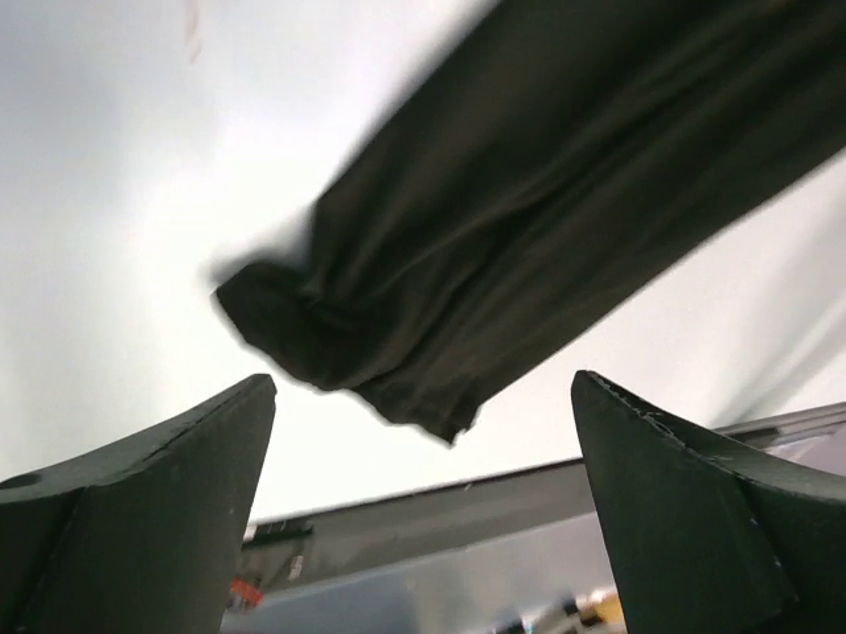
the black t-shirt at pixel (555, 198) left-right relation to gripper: right
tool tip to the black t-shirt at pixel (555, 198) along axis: 116 mm
